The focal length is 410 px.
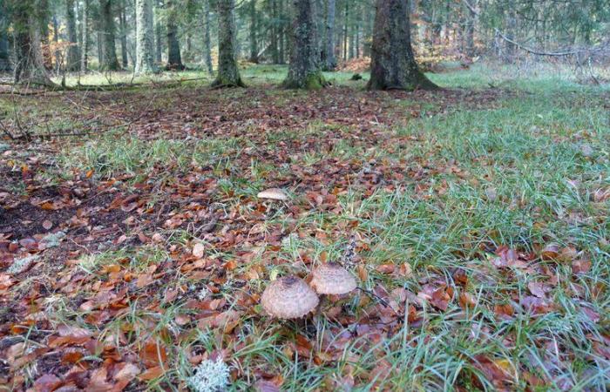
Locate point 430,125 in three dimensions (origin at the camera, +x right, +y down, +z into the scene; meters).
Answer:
(1.69, -0.94, 5.54)

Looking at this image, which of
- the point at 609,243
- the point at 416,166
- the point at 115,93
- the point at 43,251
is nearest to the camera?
the point at 609,243

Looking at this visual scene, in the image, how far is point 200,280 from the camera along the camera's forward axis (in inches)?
91.9

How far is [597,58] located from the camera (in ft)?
19.9

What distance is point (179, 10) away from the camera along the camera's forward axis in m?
11.1

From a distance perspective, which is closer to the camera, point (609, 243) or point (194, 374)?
point (194, 374)

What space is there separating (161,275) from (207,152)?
232cm

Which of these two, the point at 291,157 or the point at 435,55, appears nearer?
the point at 291,157

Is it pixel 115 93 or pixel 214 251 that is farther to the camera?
pixel 115 93

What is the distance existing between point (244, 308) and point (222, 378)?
49cm

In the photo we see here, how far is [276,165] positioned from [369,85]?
6.49 metres

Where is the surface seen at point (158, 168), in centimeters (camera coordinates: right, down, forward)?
(-147, -27, 414)

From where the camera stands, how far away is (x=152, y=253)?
2641mm

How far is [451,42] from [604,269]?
18.1m

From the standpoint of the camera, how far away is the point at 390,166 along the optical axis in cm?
404

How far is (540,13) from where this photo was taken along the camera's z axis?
9609mm

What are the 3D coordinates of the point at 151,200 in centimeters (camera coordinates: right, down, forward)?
(-127, 4, 342)

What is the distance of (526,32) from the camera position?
7.91 meters

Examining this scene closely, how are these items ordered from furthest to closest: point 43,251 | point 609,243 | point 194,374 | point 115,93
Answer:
point 115,93, point 43,251, point 609,243, point 194,374

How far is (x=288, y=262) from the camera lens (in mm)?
2430

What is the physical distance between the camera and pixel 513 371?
1568 millimetres

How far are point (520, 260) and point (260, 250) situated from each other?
1520 millimetres

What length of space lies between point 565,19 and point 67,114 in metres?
10.3
